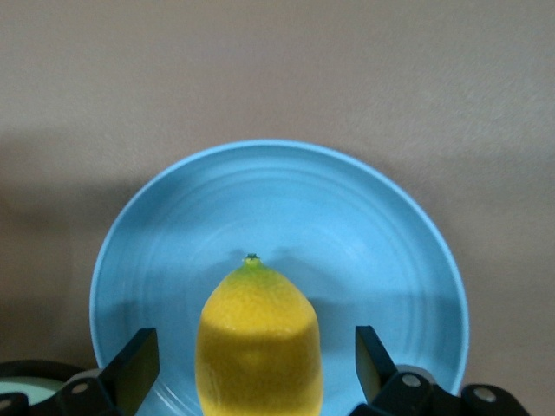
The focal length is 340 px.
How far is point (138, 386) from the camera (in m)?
0.128
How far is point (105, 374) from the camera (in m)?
0.113
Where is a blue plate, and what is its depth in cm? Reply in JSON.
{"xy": [323, 217], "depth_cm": 17.8}
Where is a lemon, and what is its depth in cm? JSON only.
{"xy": [257, 354], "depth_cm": 13.9}
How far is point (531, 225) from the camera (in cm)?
17.4
